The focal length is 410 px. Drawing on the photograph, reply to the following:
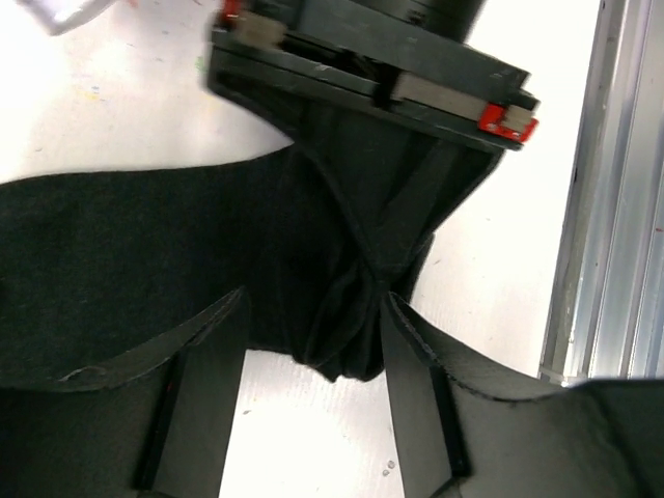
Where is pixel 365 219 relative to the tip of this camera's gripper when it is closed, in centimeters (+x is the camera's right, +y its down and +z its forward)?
(2.0, -3.1, 1.3)

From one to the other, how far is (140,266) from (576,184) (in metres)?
0.25

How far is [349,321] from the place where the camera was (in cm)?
19.4

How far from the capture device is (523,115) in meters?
0.12

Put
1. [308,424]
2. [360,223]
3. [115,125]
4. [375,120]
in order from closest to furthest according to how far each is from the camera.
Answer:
[375,120] → [360,223] → [115,125] → [308,424]

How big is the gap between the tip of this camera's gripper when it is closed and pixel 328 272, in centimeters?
5.2

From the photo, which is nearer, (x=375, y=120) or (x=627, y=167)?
(x=375, y=120)

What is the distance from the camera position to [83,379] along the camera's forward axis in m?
0.07

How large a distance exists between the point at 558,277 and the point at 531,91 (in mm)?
110

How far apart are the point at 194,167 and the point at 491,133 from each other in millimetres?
132

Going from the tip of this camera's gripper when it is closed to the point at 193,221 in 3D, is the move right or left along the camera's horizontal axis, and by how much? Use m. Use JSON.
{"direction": "left", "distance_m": 0.058}

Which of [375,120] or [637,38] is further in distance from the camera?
[637,38]

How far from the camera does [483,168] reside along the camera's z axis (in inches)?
5.72

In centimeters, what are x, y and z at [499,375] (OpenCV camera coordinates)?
(3.2, 2.3, 7.6)

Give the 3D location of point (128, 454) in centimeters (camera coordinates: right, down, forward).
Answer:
(-3.2, 3.2, 6.4)

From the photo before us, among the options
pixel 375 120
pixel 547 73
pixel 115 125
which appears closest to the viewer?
pixel 375 120

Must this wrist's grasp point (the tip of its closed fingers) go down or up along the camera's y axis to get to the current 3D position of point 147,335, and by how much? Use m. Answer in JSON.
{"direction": "down", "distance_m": 0.021}

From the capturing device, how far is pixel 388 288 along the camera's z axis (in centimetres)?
19.3

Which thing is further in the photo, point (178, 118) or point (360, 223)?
point (178, 118)

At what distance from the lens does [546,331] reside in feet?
0.78

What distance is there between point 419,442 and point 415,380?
0.043 ft

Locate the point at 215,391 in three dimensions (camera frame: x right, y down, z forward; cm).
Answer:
(-3.1, 3.7, 10.7)

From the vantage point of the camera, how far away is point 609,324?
24.6 cm

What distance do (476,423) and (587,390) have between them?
21 mm

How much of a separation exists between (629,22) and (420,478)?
0.29 metres

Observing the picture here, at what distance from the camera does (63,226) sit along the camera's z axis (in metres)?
0.18

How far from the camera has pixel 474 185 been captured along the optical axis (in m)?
0.15
